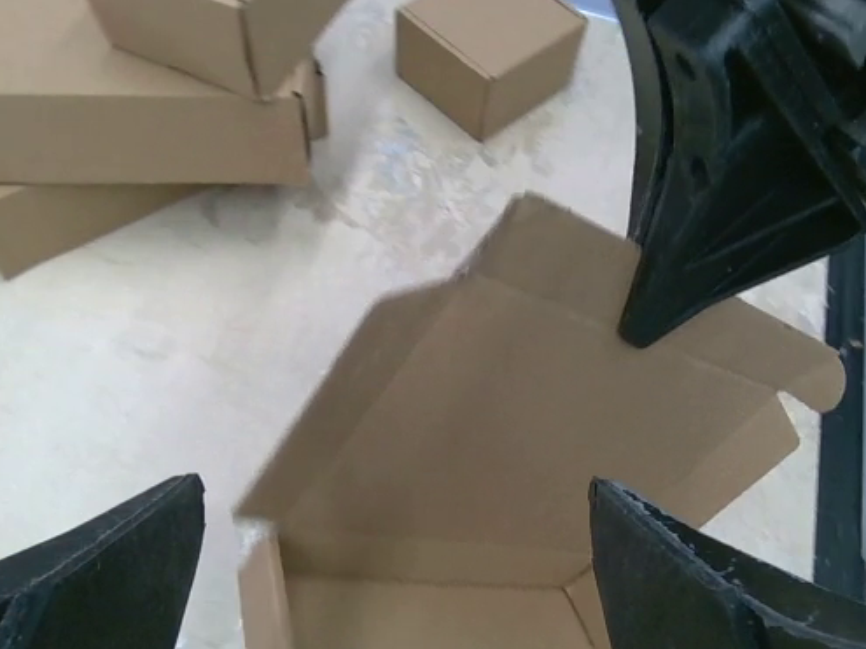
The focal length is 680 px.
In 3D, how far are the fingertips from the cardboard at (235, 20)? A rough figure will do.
11 inches
